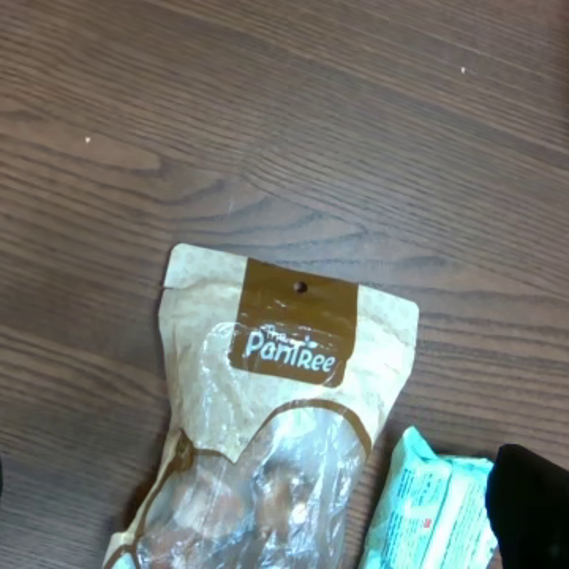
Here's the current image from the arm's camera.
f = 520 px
Operator: Seen from the wrist camera, should the robot steer its gripper right or left to approach the teal packet at [432, 535]?
Robot: right
Operator: Would it be wrong to say the teal packet at [432, 535] is in the right half of the picture?
Robot: no
